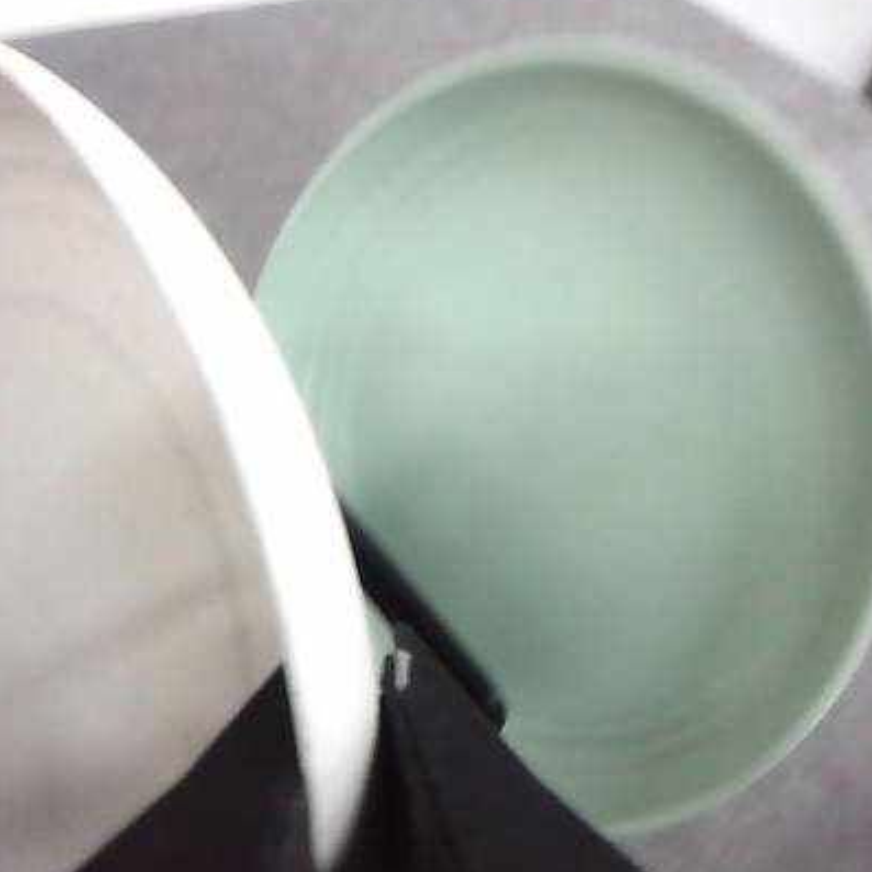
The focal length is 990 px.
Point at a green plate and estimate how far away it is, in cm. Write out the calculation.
Location: (585, 323)
Edges: (417, 86), (829, 701)
Apparent size = √((829 - 417)² + (701 - 86)²) = 740 px
Actual size ≈ 19.4 cm
Distance from the camera = focal length · actual size / apparent size = 990 · 19.4 / 740 = 26.0 cm
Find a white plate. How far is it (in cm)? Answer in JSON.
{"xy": [34, 532], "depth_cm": 18.4}
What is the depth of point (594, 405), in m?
0.28
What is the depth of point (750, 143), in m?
0.24
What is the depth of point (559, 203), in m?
0.29
